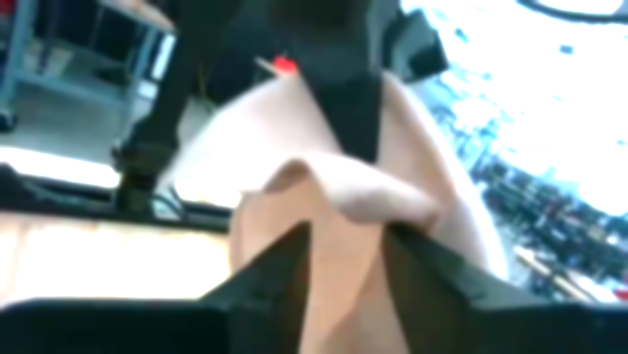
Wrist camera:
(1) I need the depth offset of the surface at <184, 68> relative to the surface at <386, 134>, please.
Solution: 1.0 feet
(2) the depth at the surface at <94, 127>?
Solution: 7.6 feet
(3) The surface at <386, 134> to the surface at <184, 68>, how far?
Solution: 1.3 feet
